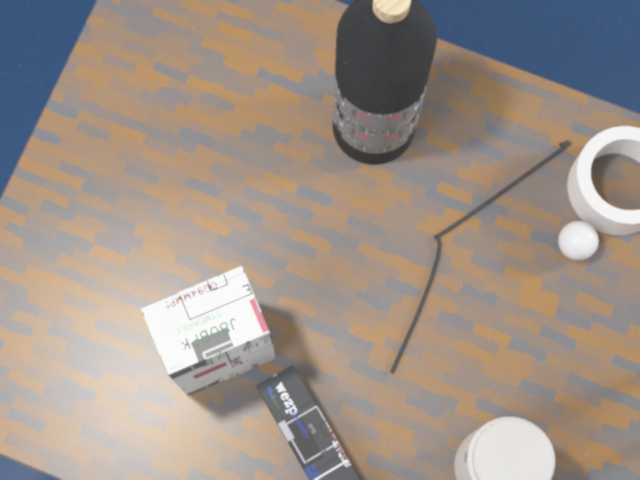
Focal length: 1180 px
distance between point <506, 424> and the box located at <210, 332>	27.5 centimeters
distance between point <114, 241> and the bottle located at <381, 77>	36.7 centimeters
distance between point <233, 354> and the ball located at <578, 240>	37.3 centimeters
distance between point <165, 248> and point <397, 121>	28.2 centimeters
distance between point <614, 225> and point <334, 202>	28.7 centimeters
